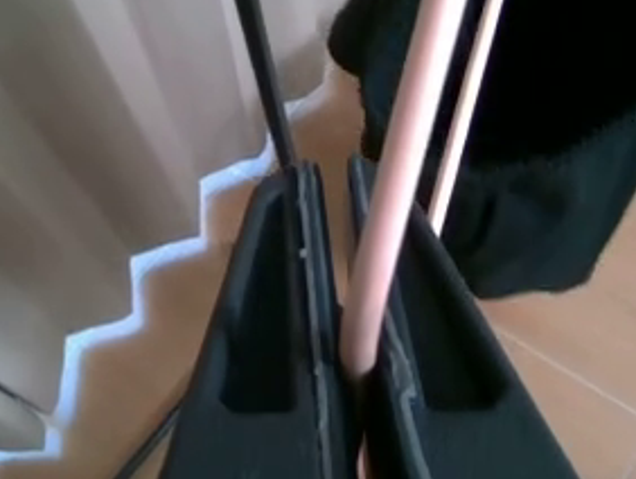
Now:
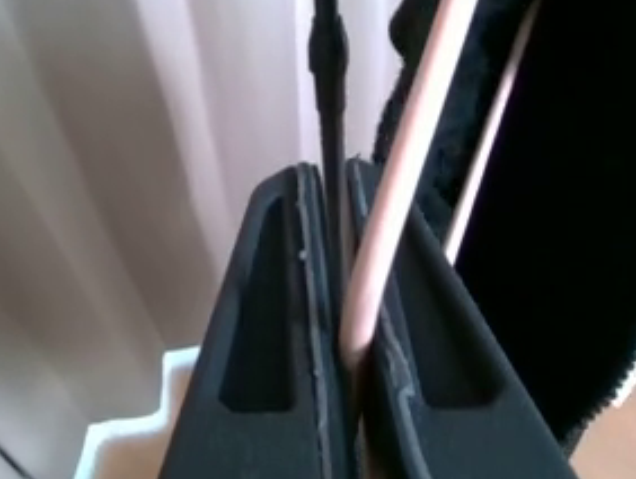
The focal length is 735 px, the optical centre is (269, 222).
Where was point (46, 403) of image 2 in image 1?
[20, 325]
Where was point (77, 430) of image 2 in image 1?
[55, 344]
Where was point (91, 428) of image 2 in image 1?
[68, 339]
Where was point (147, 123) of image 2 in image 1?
[62, 24]
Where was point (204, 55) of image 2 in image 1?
out of view
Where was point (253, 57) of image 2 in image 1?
out of view
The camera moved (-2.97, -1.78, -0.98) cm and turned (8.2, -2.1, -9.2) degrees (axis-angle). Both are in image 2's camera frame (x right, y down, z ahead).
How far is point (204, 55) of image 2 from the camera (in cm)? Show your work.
Same point in image 1: out of view, so can't triangulate
Estimated depth: about 86.2 cm
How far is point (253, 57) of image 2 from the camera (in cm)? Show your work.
Same point in image 1: out of view, so can't triangulate
Estimated depth: about 92.6 cm
